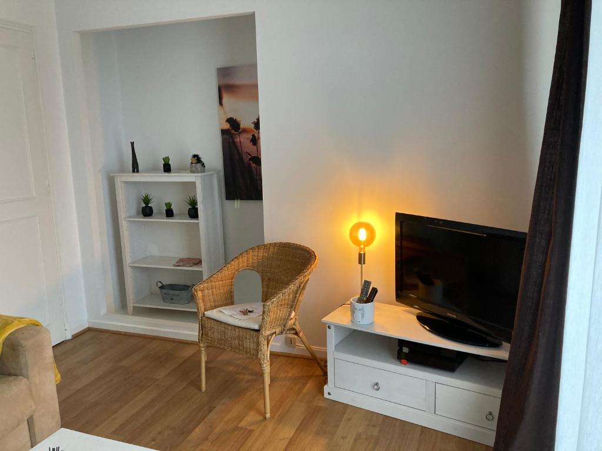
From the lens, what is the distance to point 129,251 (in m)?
4.14

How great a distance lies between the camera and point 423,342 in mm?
2584

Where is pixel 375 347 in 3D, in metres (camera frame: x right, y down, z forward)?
(0.41, 0.68, 2.91)

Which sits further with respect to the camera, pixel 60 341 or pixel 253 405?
pixel 60 341

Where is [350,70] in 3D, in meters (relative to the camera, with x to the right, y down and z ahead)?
(0.29, -0.90, 3.04)

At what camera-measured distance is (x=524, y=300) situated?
206 cm

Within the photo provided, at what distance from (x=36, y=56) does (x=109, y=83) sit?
0.67 metres

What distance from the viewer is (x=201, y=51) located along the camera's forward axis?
400 cm

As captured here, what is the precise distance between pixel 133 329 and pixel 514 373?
278 cm

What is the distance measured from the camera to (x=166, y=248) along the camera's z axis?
4.39 metres

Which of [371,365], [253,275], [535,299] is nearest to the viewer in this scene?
[535,299]

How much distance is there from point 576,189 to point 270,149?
197 centimetres

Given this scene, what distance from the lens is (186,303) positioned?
4.14 metres

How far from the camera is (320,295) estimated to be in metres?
3.36

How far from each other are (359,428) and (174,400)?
3.49 ft

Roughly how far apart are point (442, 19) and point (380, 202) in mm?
1052

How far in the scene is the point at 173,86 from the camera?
13.6 feet

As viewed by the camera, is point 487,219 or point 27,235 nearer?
point 487,219

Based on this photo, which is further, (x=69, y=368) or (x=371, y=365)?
(x=69, y=368)

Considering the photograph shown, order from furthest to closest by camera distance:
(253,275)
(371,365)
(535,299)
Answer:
(253,275) → (371,365) → (535,299)

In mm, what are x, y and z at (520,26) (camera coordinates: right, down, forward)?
(1093, -994, 2609)

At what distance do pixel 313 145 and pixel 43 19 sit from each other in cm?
209

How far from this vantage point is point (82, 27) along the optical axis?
3.65 m
